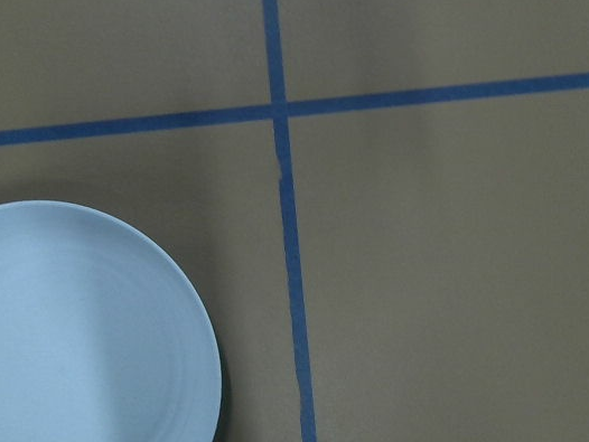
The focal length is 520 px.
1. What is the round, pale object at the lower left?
It looks like a light blue plate.
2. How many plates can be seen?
There is one plate.
3. At what distance from the camera does pixel (576, 82) appear in centimeters? Roughly is fine.
35 cm
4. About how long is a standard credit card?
A standard credit card is about 8.6 centimetres long.
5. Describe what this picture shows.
A round, pale blue plate, partly cut off by the edge of the picture, rests on a plain greyish-brown surface marked with crossing dark blue lines.
6. Estimate the true distance between the blue plate near (58, 347) and pixel (41, 182). (in centimeters) Roughly is fine.
11 cm
